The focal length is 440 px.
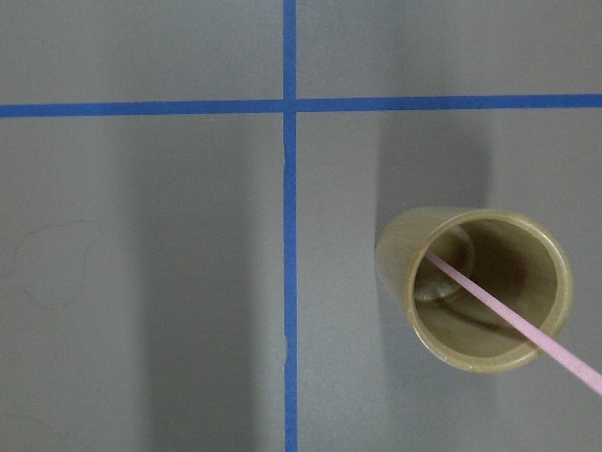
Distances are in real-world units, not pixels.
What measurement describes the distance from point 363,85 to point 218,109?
114 millimetres

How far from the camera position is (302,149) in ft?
1.14

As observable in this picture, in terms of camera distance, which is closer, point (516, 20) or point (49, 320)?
point (516, 20)

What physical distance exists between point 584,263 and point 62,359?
426 millimetres

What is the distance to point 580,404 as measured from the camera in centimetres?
35.0

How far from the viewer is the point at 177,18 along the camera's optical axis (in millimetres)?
343

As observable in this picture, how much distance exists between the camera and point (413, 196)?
0.34 meters

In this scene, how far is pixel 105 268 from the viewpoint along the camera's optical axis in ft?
1.18

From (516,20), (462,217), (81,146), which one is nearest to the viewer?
(462,217)

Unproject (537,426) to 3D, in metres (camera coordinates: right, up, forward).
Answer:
(0.189, -0.160, 0.353)

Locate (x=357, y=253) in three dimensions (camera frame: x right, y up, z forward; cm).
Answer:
(4.5, -2.2, 35.0)

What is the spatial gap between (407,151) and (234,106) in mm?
139

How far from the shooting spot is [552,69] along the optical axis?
333mm

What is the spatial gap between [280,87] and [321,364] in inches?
8.73

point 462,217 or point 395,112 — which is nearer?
point 462,217

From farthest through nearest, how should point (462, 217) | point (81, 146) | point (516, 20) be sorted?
point (81, 146), point (516, 20), point (462, 217)

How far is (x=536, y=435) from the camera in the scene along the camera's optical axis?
1.160 ft

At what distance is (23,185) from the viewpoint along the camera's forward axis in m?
0.36

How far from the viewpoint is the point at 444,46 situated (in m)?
0.34

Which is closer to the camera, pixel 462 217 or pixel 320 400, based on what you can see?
pixel 462 217

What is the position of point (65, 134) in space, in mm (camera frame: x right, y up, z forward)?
(-189, 73, 354)

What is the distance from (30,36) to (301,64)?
218 mm

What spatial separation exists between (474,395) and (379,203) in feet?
0.56
